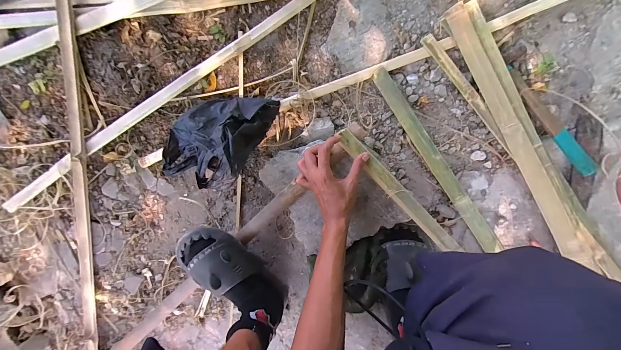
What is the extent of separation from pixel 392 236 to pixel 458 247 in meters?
0.129

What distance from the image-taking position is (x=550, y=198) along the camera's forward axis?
0.527m

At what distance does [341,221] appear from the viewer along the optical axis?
0.480 metres

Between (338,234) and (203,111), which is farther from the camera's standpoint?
(203,111)

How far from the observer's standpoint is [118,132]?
62.1 cm

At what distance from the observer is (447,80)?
1.895ft

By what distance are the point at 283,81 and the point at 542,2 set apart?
1.820ft

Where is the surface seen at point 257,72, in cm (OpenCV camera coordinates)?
(-12.3, -23.6, 62.1)

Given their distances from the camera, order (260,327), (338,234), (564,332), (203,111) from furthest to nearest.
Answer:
(203,111) > (260,327) > (338,234) > (564,332)

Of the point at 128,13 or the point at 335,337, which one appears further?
the point at 128,13

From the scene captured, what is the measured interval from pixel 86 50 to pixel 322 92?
0.524 m

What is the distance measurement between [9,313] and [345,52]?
3.727ft

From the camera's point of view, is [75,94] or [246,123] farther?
[75,94]

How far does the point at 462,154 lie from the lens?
1.972 ft

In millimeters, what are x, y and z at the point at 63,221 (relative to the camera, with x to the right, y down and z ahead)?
(-619, 116, 675)

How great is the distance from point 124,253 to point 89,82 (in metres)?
0.418

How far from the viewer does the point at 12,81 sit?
2.012 feet

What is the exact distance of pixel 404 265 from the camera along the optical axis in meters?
0.562

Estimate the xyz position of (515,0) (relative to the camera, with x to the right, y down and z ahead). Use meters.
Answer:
(0.424, -0.361, 0.558)

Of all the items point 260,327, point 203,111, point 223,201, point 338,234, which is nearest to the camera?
point 338,234

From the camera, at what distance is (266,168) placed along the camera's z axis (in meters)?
0.571

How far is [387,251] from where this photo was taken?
0.586m

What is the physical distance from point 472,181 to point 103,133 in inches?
32.88
